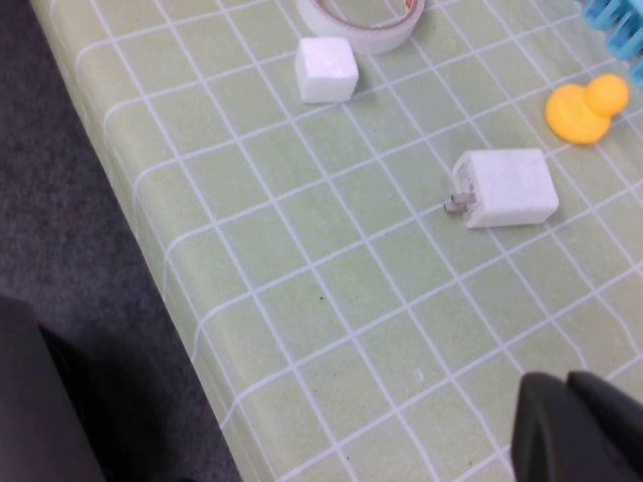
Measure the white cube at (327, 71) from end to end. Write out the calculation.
Real span ≈ 4.0 cm
Opposite edges: (327, 37), (327, 101)
Span in the image = 101 - 37 = 64 px
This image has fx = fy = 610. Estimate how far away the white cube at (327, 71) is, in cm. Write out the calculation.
Distance from the camera = focal length × real span / span in the image = 610 × 4.0 / 64 = 38.1 cm
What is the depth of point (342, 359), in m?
0.336
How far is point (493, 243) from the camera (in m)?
0.386
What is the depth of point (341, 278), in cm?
35.5
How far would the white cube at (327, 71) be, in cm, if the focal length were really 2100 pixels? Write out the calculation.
Distance from the camera = focal length × real span / span in the image = 2100 × 4.0 / 64 = 131.2 cm
